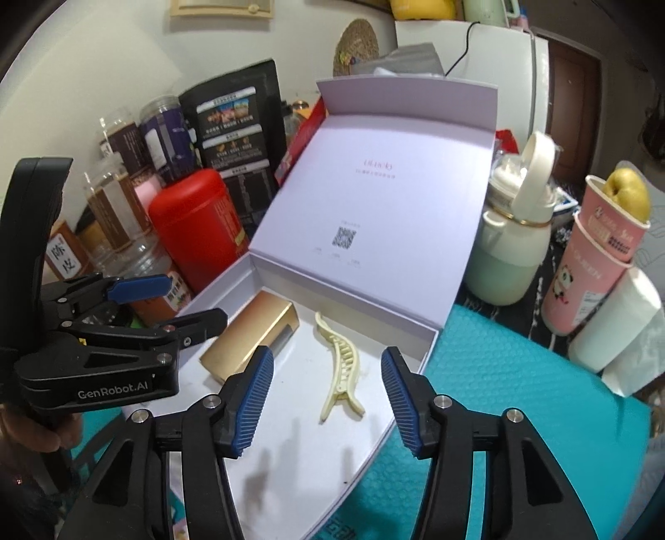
Depth of the surface at 331,250 from the viewer, in mm?

236 mm.

Depth of the surface at 426,333 from the viewer, in mm?

189 mm.

Depth of the surface at 440,226 from the viewer, in mm?

198 mm.

Depth of the surface at 315,289 from the viewer, in mm?

247 mm.

